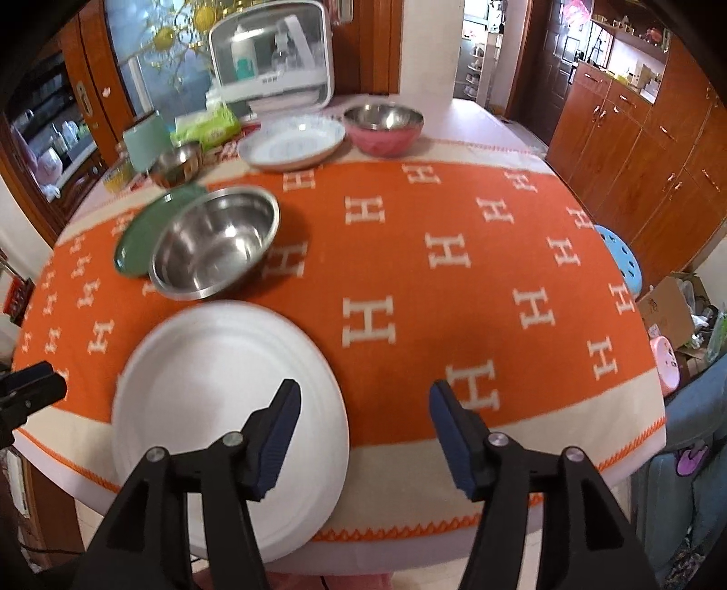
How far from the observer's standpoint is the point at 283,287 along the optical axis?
26.6cm

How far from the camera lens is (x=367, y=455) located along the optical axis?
192mm

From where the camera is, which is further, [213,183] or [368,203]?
[213,183]

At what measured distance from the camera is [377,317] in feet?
0.819

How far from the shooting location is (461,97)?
7.709ft

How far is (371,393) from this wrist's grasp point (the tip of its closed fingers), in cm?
9.2

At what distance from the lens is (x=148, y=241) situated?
30.5 centimetres

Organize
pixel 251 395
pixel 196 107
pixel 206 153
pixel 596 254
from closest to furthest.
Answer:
1. pixel 251 395
2. pixel 596 254
3. pixel 206 153
4. pixel 196 107

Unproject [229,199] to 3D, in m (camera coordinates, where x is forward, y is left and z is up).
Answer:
(0.277, 0.157, 0.131)

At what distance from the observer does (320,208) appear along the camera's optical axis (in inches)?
12.74

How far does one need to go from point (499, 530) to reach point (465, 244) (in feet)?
0.959

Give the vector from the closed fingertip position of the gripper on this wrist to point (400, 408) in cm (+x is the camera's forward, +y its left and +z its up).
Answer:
(8.1, -2.7, -4.0)

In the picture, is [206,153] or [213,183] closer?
[213,183]

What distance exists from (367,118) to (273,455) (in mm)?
454

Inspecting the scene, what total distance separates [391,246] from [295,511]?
265mm

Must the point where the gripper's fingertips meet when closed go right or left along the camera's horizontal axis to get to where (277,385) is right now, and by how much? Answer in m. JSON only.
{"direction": "left", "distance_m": 0.072}

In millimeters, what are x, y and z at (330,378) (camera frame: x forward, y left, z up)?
(205, 26, -50)

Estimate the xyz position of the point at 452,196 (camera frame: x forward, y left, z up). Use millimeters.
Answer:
(337, -117, 155)

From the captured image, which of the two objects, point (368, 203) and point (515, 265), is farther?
point (368, 203)

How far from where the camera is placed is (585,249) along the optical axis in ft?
0.976

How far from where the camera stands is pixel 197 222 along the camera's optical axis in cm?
27.4

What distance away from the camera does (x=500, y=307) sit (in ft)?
0.831

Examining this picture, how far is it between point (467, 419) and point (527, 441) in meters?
0.165

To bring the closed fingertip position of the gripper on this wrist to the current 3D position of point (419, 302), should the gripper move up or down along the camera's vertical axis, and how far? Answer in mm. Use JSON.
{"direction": "up", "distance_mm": 46}

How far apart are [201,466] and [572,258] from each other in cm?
41.0

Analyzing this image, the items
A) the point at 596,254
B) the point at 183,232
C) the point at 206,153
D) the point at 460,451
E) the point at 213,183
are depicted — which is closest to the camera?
the point at 460,451

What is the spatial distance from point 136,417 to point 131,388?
29 millimetres
